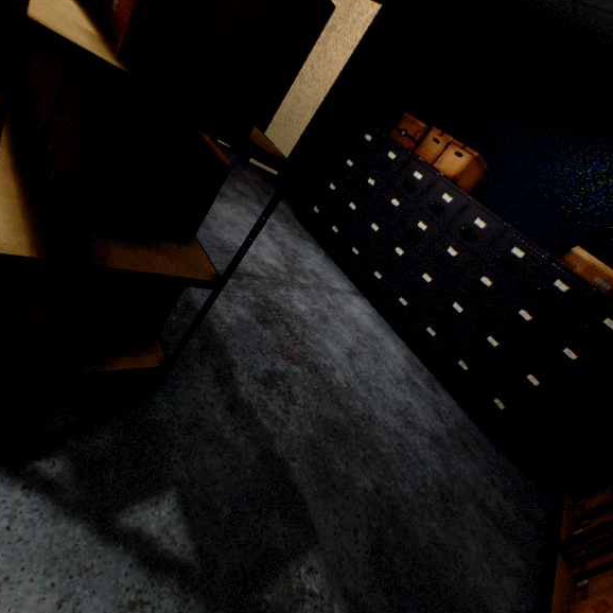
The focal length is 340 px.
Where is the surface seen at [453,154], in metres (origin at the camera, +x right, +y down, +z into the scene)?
(1.36, -1.41, 3.18)

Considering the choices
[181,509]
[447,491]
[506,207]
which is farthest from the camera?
[506,207]

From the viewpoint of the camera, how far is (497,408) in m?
2.80

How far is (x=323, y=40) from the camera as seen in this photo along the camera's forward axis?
173 inches

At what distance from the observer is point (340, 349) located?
2.42 metres

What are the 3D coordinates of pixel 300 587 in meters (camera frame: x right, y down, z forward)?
(-0.02, 0.89, 1.08)

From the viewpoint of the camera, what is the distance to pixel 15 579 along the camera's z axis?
72 centimetres

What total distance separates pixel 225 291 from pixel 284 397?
771mm

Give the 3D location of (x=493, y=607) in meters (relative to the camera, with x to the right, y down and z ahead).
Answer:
(0.82, 1.32, 1.51)

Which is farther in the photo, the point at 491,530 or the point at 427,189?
the point at 427,189

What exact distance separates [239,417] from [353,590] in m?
0.72

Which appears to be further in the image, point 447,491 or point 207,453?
point 447,491

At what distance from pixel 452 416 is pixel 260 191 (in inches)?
128

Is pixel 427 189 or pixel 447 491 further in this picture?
pixel 427 189

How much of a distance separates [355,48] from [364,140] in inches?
78.2

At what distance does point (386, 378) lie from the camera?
252 cm

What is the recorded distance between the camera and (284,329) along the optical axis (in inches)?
85.1

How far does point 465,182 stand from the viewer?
10.7ft

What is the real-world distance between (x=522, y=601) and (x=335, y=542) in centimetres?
113

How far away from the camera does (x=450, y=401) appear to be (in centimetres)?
293

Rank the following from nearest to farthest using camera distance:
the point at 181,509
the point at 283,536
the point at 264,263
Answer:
the point at 181,509
the point at 283,536
the point at 264,263

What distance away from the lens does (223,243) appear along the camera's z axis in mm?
2531

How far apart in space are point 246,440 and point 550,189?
11.6 feet
